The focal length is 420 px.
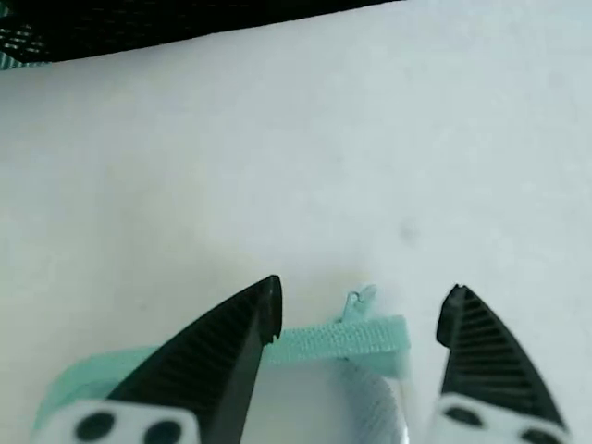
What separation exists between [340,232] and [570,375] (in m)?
0.137

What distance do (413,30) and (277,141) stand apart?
12.5 centimetres

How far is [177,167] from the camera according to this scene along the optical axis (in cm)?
27.7

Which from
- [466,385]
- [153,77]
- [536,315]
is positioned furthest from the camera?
[153,77]

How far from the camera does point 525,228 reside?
0.237 m

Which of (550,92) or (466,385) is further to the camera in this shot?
(550,92)

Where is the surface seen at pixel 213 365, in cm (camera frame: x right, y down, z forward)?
(-1.7, 3.3, 9.3)

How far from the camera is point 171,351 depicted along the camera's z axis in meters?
0.096

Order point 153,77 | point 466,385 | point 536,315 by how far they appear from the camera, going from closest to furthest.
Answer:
point 466,385 → point 536,315 → point 153,77

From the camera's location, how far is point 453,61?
0.278 meters

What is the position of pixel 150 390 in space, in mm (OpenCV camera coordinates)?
(-28, 35, 84)

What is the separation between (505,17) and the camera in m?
0.285

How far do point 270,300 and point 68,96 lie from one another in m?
0.276

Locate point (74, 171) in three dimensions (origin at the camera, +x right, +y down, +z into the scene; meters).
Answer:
(-0.148, -0.030, 0.290)

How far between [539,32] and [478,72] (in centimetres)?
5.3

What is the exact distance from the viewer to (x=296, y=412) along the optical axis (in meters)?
0.217

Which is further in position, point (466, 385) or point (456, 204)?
point (456, 204)

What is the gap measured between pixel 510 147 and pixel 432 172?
0.048 m

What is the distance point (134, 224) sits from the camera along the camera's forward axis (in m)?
0.269

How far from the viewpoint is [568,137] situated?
25.0cm

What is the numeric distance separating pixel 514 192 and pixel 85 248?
264 mm

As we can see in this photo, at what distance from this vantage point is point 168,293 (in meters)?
0.253
